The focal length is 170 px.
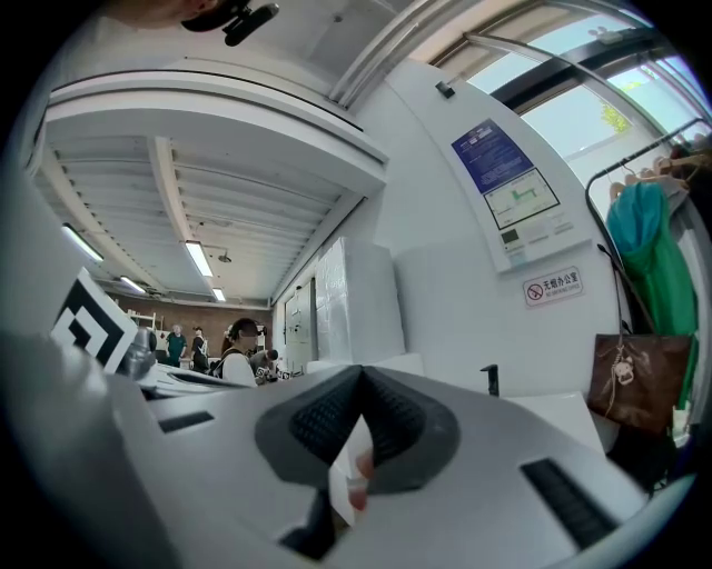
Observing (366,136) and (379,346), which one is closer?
(379,346)

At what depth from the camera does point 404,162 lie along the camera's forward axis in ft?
3.93

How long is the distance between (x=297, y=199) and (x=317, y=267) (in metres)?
1.10

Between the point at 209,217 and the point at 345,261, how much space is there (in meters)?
2.19

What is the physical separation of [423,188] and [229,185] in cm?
187.4

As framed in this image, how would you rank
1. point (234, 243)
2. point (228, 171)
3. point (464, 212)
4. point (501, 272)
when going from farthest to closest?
point (234, 243) → point (228, 171) → point (464, 212) → point (501, 272)

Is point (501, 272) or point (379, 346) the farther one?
point (379, 346)

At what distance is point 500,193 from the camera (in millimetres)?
600

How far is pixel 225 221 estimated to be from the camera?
184.6cm

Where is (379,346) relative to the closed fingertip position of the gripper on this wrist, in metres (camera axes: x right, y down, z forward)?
(0.109, 0.269, 0.715)

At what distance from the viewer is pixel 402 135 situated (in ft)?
4.09

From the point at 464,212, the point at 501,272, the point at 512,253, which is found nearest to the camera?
the point at 512,253

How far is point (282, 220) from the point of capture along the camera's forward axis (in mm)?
2063

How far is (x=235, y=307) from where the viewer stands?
480.2 centimetres

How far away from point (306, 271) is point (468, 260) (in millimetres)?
2618

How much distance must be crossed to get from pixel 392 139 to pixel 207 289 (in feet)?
19.10

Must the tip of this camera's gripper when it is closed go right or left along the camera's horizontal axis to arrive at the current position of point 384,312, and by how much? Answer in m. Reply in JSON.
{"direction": "right", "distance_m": 0.141}

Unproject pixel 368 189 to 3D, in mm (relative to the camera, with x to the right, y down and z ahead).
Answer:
(82, -861, 1425)

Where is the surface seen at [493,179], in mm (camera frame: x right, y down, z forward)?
(661, -514, 622)

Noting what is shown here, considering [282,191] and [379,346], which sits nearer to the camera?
[379,346]

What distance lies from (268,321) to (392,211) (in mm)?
5708

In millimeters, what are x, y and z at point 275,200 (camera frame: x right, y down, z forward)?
(-979, -957, 1714)

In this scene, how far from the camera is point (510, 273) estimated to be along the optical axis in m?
0.59

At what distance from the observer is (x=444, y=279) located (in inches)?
33.80

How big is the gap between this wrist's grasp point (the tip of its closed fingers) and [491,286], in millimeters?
820

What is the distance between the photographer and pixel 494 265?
65.2 centimetres

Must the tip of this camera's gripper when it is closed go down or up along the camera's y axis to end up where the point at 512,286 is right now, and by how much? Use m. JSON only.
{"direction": "up", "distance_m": 0.039}
